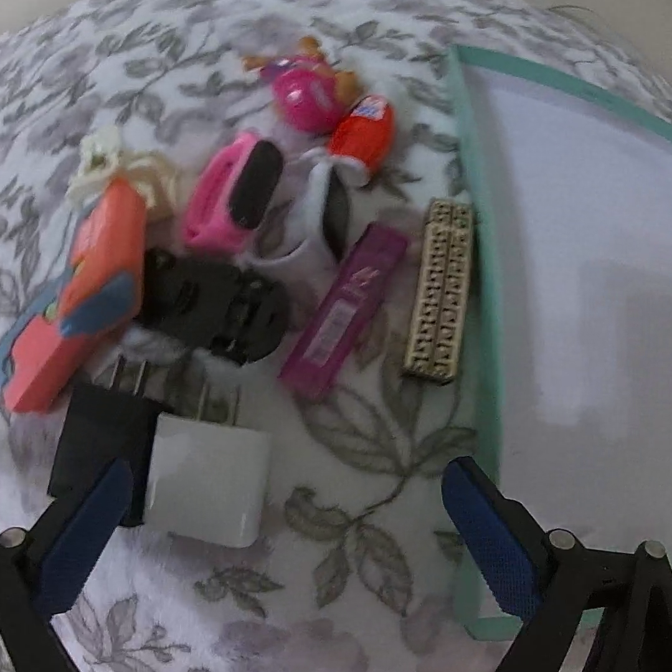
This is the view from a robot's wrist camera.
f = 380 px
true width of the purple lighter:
2 cm.
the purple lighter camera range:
14 cm.
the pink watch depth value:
13 cm.
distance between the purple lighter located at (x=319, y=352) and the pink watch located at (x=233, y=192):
7 cm.
